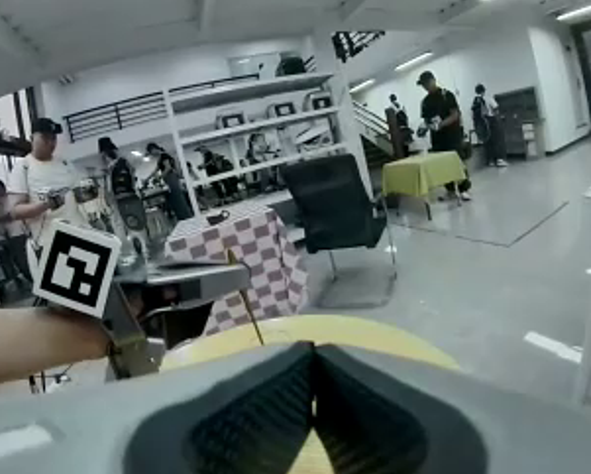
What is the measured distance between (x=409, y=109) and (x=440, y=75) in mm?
843

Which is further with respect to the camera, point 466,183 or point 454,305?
point 466,183

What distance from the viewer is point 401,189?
3.169 metres

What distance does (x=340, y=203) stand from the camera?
1.739 m

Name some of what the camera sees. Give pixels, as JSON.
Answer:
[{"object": "spoon", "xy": [246, 307]}]

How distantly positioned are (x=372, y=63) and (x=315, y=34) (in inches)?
74.60

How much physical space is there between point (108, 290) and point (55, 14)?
3.485 meters

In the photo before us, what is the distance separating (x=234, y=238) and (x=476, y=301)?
143.3 cm

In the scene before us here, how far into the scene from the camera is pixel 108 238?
225 millimetres

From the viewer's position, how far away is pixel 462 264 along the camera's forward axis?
2021 millimetres

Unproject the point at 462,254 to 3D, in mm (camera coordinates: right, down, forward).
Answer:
(1302, 164, 2148)

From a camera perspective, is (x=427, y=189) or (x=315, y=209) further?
(x=427, y=189)

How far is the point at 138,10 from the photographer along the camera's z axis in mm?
2409

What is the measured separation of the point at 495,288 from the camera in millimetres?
1621

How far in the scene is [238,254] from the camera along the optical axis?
1628 millimetres

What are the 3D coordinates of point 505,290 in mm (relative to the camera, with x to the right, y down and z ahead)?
(1252, 350, 1565)

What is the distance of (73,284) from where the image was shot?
215mm

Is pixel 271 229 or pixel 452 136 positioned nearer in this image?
pixel 271 229
